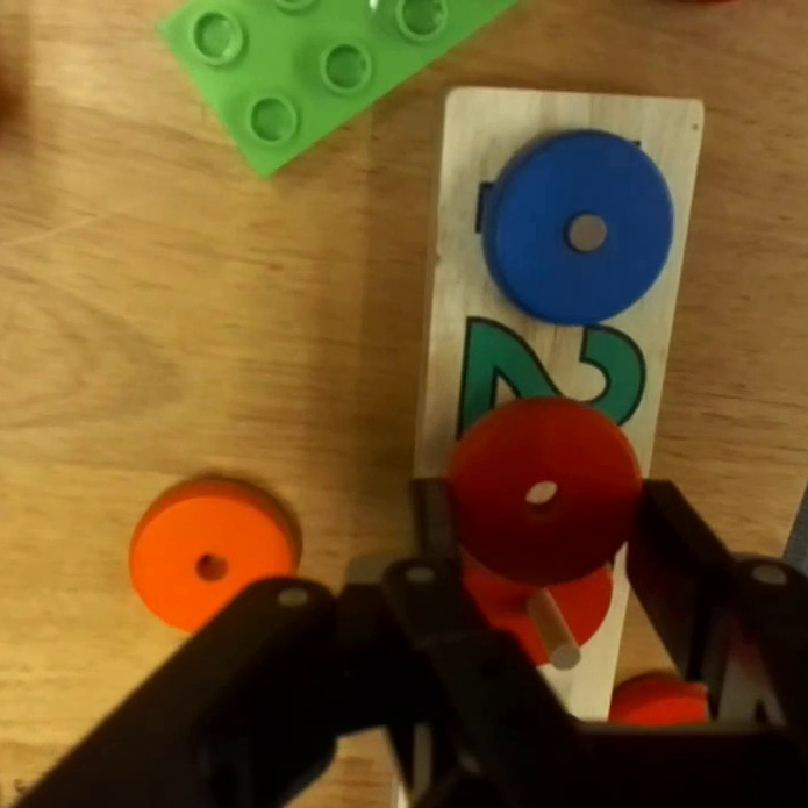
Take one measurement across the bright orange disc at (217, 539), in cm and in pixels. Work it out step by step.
Actual size ~ 3.9 cm
Opposite edges: (133, 586), (282, 503)
Apparent size = sqrt((282 - 133)**2 + (586 - 503)**2) = 171 px
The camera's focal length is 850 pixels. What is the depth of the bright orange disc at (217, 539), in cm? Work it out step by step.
Distance = focal length * actual size / apparent size = 850 * 3.9 / 171 = 19.4 cm
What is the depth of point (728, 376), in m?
0.206
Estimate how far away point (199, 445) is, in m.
0.195
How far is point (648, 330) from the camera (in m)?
0.184
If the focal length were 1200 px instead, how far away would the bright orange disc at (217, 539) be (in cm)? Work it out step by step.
Distance = focal length * actual size / apparent size = 1200 * 3.9 / 171 = 27.4 cm
